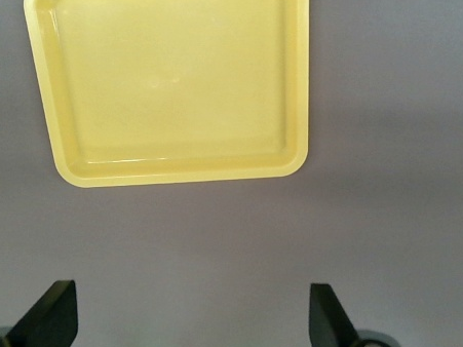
The yellow tray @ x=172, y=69: still ahead of the fingertips after they advance 60 cm in the direction they face? Answer yes or no. no
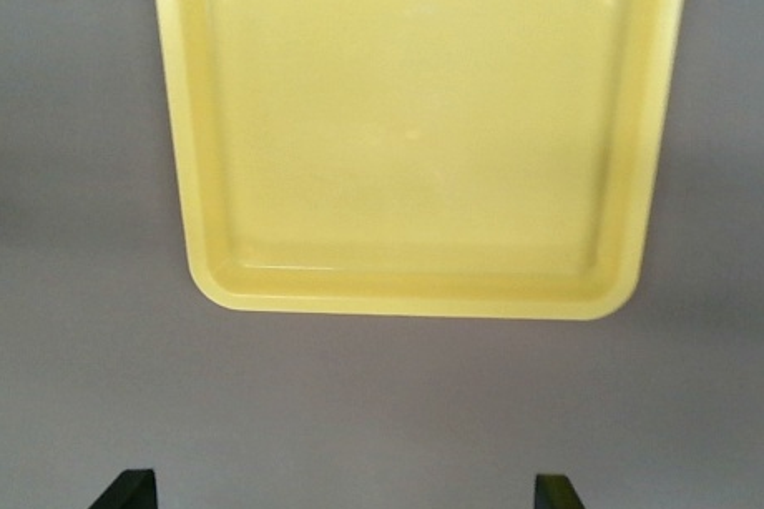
The yellow tray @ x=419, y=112: still ahead of the fingertips after they advance 67 cm in the direction they face? Answer yes or no. no
